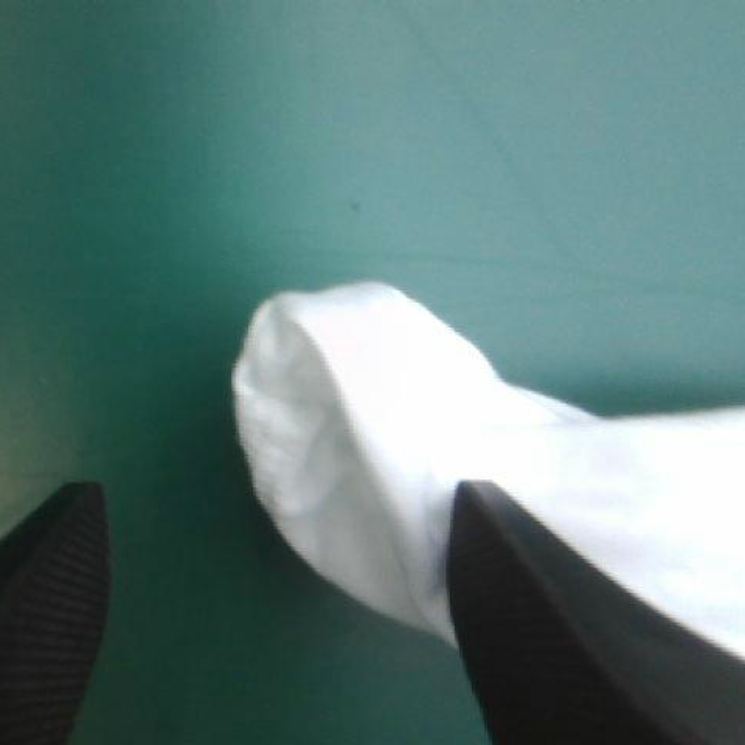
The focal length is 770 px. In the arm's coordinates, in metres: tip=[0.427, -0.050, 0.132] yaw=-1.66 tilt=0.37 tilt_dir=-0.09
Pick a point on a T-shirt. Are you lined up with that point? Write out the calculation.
T-shirt: pixel (360, 421)
Going straight down, the gripper lands at: (285, 508)
Error right in the image ≈ 0.014 m
Error up in the image ≈ 0.017 m
Image right, in the arm's axes = (cos(yaw), sin(yaw)) = (cos(-1.66), sin(-1.66)) = (-0.089, -0.996)
Image up, in the arm's axes = (-sin(yaw), cos(yaw)) = (0.996, -0.089)
Move = error right × image right + error up × image up = 0.014 × (-0.089, -0.996) + 0.017 × (0.996, -0.089) = (0.016, -0.015) m
Goal = tip + move = (0.427, -0.050) + (0.016, -0.015) = (0.443, -0.065) m
Distance to move = √(0.016² + (-0.015)²) = 0.022 m
Lined up (within 0.02 m)? 0.022 ≥ 0.02, so no
